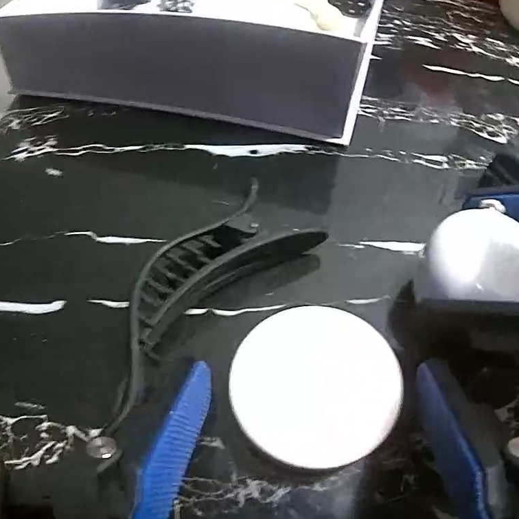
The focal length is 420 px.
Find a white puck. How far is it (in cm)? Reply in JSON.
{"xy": [314, 379], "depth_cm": 10.6}
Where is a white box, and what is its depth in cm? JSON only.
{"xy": [252, 60], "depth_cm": 17.8}
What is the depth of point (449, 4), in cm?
35.9
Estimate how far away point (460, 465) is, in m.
0.076
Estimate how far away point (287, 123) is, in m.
0.204
